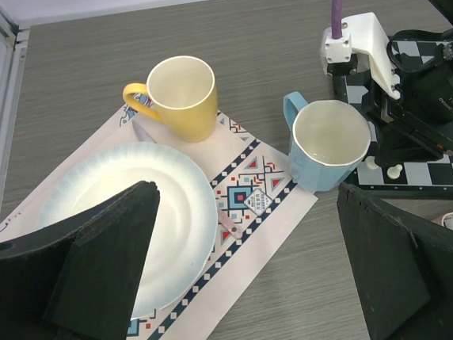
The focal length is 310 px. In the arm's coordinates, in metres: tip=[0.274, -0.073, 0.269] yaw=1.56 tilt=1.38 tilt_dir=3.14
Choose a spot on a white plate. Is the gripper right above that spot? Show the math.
White plate: at (184, 234)
Spot straight below the gripper: (252, 268)
Gap right in the picture ~ -0.081 m
Gap up in the picture ~ 0.035 m
Picture right, in the arm's axes = (cos(yaw), sin(yaw)) = (cos(1.56), sin(1.56)) = (0.011, 1.000)
Picture up, in the arm's axes = (-sin(yaw), cos(yaw)) = (-1.000, 0.011)
Move = gap right * picture right + gap up * picture up = -0.081 * (0.011, 1.000) + 0.035 * (-1.000, 0.011) = (-0.036, -0.081) m
Goal = tip + move = (0.274, -0.073) + (-0.036, -0.081) = (0.238, -0.154) m
Length of the move = sqrt((-0.036)**2 + (-0.081)**2) = 0.089 m
Lined up (within 0.02 m)? 0.089 >= 0.02, so no
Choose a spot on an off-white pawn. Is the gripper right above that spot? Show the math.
Off-white pawn: at (394, 171)
Spot straight below the gripper: (252, 268)
Gap right in the picture ~ 0.186 m
Gap up in the picture ~ 0.114 m
Picture right, in the arm's axes = (cos(yaw), sin(yaw)) = (cos(1.56), sin(1.56)) = (0.011, 1.000)
Picture up, in the arm's axes = (-sin(yaw), cos(yaw)) = (-1.000, 0.011)
Move = gap right * picture right + gap up * picture up = 0.186 * (0.011, 1.000) + 0.114 * (-1.000, 0.011) = (-0.112, 0.187) m
Goal = tip + move = (0.274, -0.073) + (-0.112, 0.187) = (0.162, 0.114) m
Length of the move = sqrt((-0.112)**2 + 0.187**2) = 0.218 m
Lined up (within 0.02 m)? 0.218 >= 0.02, so no
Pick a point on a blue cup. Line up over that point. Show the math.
Blue cup: at (331, 134)
Spot straight below the gripper: (252, 268)
Gap right in the picture ~ 0.099 m
Gap up in the picture ~ 0.148 m
Picture right, in the arm's axes = (cos(yaw), sin(yaw)) = (cos(1.56), sin(1.56)) = (0.011, 1.000)
Picture up, in the arm's axes = (-sin(yaw), cos(yaw)) = (-1.000, 0.011)
Move = gap right * picture right + gap up * picture up = 0.099 * (0.011, 1.000) + 0.148 * (-1.000, 0.011) = (-0.147, 0.101) m
Goal = tip + move = (0.274, -0.073) + (-0.147, 0.101) = (0.127, 0.028) m
Length of the move = sqrt((-0.147)**2 + 0.101**2) = 0.178 m
Lined up to begin with (within 0.02 m)? 0.178 >= 0.02, so no
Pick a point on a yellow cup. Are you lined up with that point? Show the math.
Yellow cup: at (180, 86)
Spot straight below the gripper: (252, 268)
Gap right in the picture ~ -0.096 m
Gap up in the picture ~ 0.222 m
Picture right, in the arm's axes = (cos(yaw), sin(yaw)) = (cos(1.56), sin(1.56)) = (0.011, 1.000)
Picture up, in the arm's axes = (-sin(yaw), cos(yaw)) = (-1.000, 0.011)
Move = gap right * picture right + gap up * picture up = -0.096 * (0.011, 1.000) + 0.222 * (-1.000, 0.011) = (-0.223, -0.094) m
Goal = tip + move = (0.274, -0.073) + (-0.223, -0.094) = (0.051, -0.167) m
Length of the move = sqrt((-0.223)**2 + (-0.094)**2) = 0.242 m
Lined up (within 0.02 m)? 0.242 >= 0.02, so no
